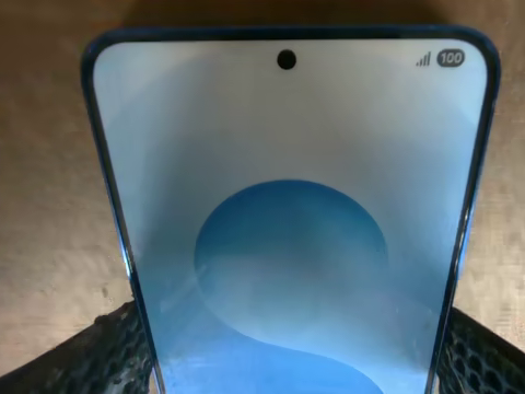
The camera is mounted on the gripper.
**Question:** The phone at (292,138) is the target. How far do I shift sideways and vertically to align? Use centimetres.
**Answer:** left 0.1 centimeters, up 5.3 centimeters

**Question:** How far from the camera would you say the phone is? Use centimetres.
**Answer:** approximately 6.6 centimeters

